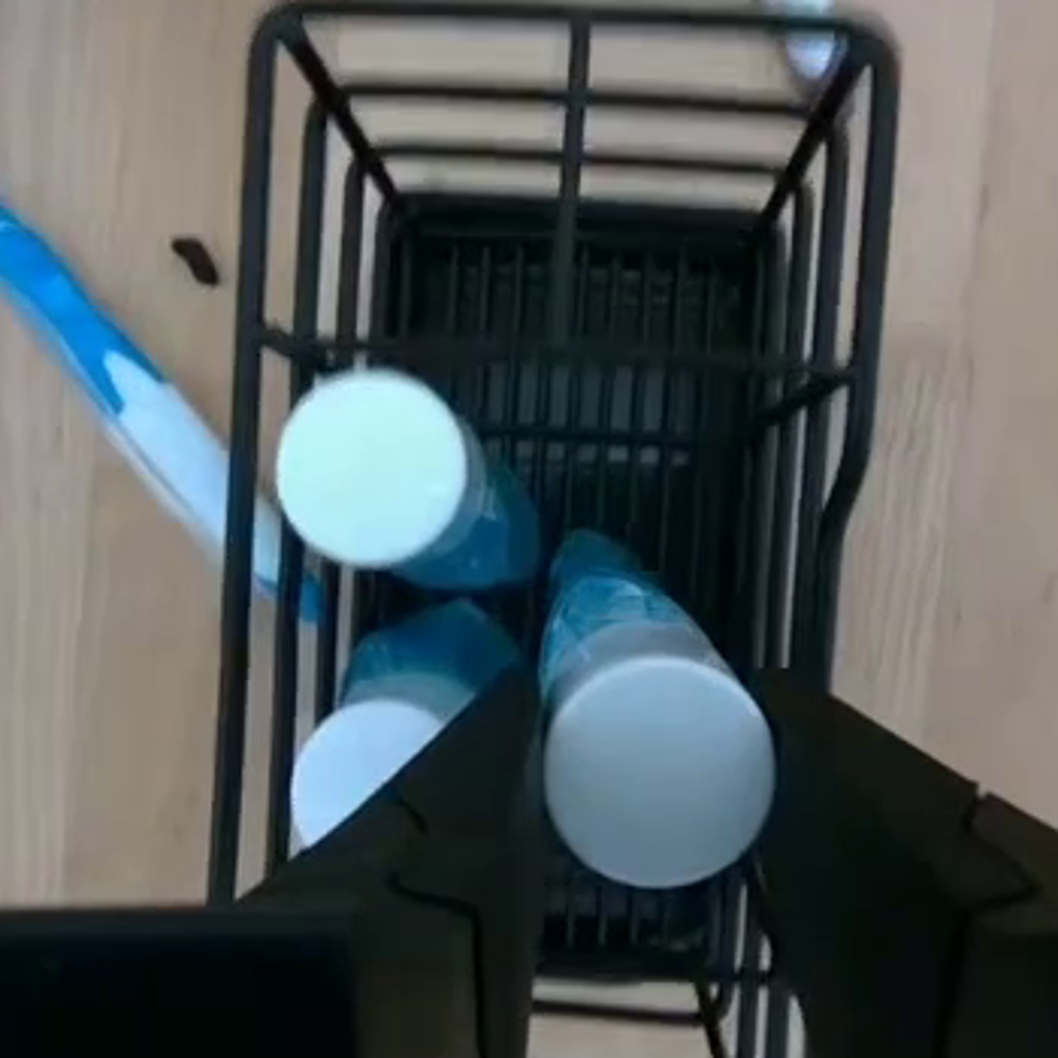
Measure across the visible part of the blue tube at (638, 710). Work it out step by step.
Actual size ≈ 1.9 cm
Opposite edges: (547, 715), (755, 705)
Apparent size = sqrt((755 - 547)^2 + (715 - 705)^2) = 208 px
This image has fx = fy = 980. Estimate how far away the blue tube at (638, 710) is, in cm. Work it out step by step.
Depth = focal length * actual size / apparent size = 980 * 1.9 / 208 = 9.0 cm
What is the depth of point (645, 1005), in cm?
21.5
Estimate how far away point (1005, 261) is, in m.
0.21
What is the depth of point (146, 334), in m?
0.21
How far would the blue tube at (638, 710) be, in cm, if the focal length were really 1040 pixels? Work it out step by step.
Depth = focal length * actual size / apparent size = 1040 * 1.9 / 208 = 9.5 cm
